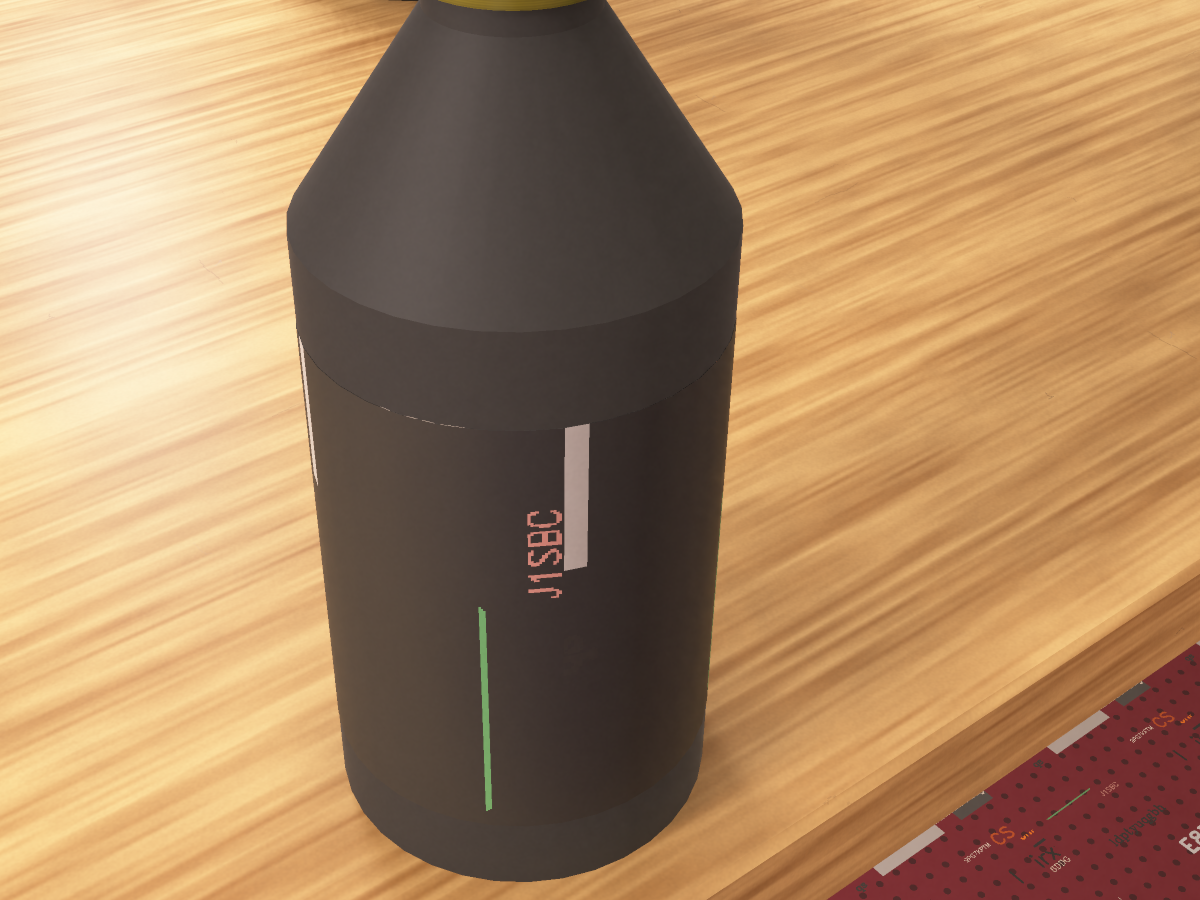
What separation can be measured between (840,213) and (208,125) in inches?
8.11

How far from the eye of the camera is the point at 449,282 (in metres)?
0.224

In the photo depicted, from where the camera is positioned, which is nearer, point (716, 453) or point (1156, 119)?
point (716, 453)

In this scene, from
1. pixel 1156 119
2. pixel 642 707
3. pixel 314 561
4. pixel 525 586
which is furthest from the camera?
pixel 1156 119

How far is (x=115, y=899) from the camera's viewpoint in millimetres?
288

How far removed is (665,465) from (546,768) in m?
0.061

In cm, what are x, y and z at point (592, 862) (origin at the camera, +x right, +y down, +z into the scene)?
(-0.1, 7.4, 29.3)

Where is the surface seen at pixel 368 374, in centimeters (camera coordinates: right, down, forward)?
(-3.3, -1.1, 23.5)

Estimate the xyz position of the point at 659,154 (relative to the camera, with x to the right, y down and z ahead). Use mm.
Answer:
(8, -42, 232)

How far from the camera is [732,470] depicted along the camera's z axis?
391 mm

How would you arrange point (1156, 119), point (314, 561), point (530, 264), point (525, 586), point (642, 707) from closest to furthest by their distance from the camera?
point (530, 264) → point (525, 586) → point (642, 707) → point (314, 561) → point (1156, 119)

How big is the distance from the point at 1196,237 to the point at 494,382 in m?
0.324

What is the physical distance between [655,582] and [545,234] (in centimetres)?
6.5

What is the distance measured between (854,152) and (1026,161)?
0.054 meters

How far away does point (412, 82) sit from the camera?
8.92 inches

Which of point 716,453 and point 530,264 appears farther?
point 716,453

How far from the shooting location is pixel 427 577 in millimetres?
253

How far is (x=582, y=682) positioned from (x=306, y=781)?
0.241 ft

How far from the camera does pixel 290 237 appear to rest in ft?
0.796

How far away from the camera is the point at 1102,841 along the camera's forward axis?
133.4 cm

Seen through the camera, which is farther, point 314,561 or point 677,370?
point 314,561

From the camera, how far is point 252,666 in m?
0.335

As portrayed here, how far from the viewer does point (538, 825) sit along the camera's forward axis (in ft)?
0.932
